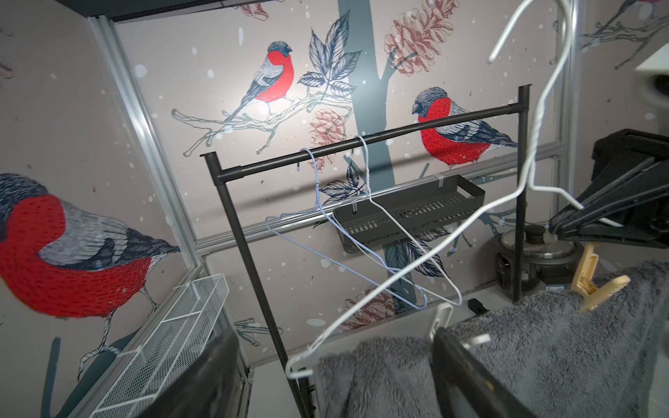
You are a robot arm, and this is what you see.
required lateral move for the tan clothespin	right
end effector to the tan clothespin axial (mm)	93
